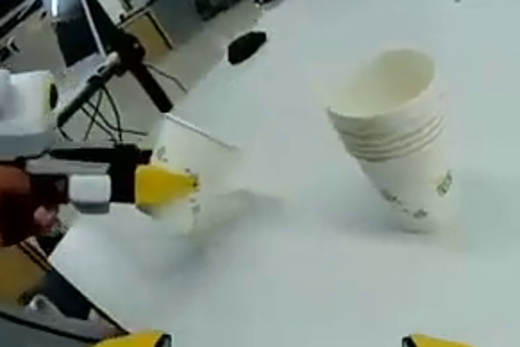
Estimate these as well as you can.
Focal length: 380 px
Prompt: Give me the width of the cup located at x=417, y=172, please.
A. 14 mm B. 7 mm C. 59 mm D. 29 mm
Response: C. 59 mm

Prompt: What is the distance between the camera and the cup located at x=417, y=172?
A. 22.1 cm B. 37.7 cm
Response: A. 22.1 cm

